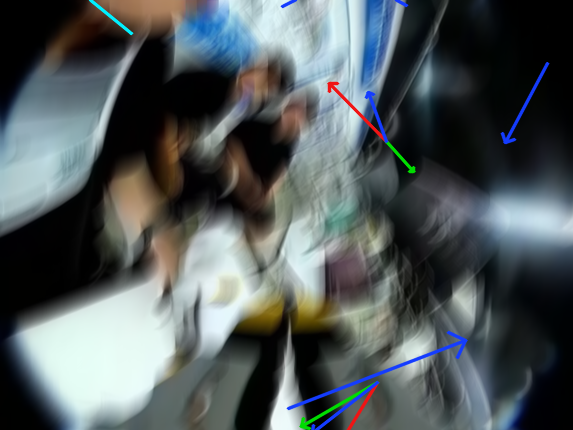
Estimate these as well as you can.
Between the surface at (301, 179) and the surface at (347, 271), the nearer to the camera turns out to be the surface at (347, 271).
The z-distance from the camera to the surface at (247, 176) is 1.14m.
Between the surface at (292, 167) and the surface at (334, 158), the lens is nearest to the surface at (292, 167).
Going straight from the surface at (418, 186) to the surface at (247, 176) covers 0.96m.
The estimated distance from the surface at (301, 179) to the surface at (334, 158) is 1.44m.
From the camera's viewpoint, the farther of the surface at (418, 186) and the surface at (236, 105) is the surface at (236, 105).
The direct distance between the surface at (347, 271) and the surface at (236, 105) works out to 1.71m.
